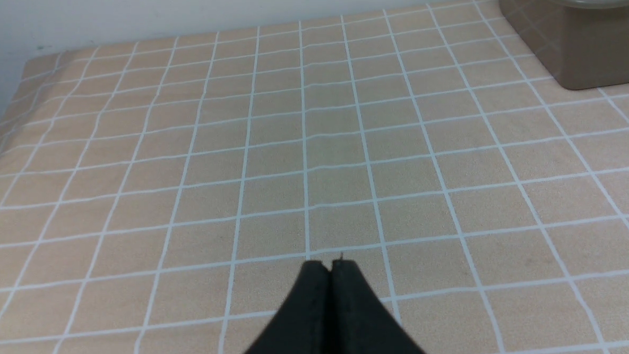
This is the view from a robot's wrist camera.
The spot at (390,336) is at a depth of 3 inches.
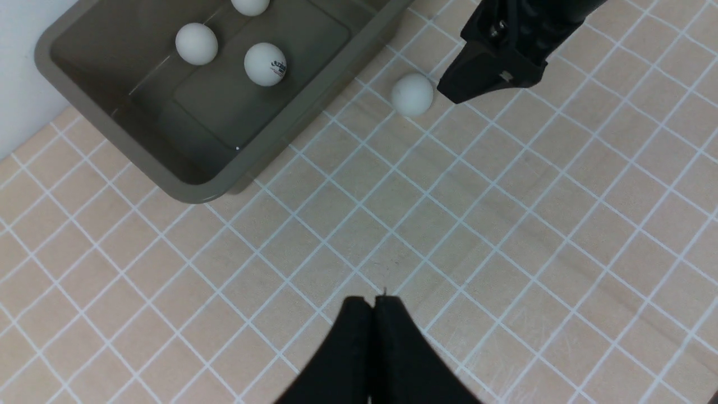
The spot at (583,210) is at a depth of 18 inches.
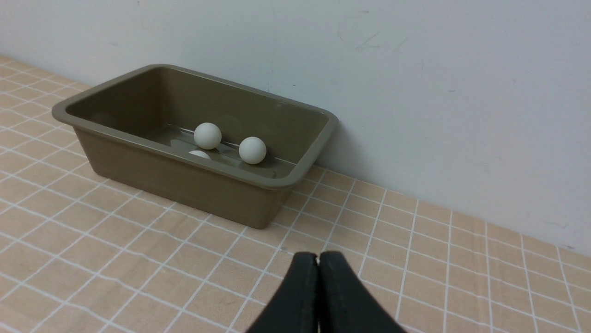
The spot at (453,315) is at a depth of 17 inches.
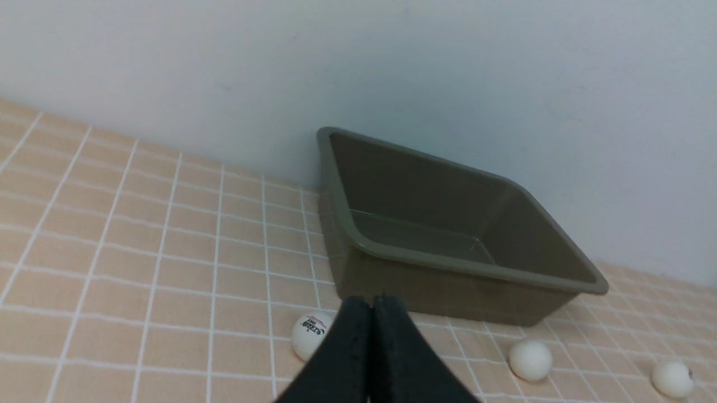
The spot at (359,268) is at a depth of 18 inches.
